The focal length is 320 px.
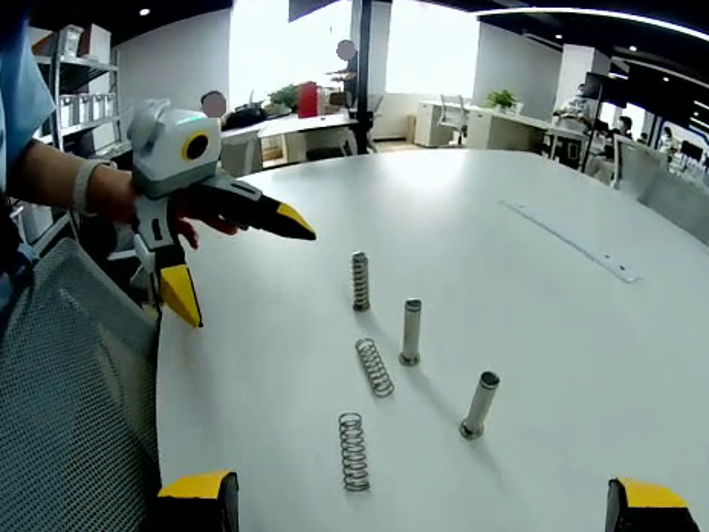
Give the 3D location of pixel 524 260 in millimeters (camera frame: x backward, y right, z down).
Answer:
(-383, 220, -13)

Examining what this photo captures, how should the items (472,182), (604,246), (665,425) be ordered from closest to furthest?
1. (665,425)
2. (604,246)
3. (472,182)

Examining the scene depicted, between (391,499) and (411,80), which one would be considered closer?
(391,499)

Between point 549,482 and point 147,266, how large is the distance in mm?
320

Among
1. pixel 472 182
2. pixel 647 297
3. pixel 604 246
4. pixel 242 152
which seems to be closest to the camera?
pixel 647 297

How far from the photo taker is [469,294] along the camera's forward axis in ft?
1.065

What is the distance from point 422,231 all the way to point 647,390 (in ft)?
1.145

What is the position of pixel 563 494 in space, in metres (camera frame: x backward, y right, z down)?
(-0.137, 0.131, 0.144)

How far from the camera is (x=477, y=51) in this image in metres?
3.812

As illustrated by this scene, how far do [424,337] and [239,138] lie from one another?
2.336 meters

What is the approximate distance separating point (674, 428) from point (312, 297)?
381mm

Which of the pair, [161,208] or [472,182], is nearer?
[161,208]

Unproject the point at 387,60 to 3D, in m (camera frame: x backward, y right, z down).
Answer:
(-3.791, 0.295, -2.846)

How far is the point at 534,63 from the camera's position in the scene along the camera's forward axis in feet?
12.709

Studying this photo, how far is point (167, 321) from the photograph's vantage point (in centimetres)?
31.5

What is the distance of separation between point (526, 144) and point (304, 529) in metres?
3.986

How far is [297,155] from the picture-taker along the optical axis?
11.054ft

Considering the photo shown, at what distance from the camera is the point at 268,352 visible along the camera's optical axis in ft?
0.886

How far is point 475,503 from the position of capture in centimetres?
14.6

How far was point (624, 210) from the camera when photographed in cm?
61.7

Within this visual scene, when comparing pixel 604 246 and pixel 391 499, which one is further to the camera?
pixel 604 246

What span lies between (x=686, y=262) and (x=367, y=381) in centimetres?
69.8

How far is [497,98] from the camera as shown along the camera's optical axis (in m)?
3.374
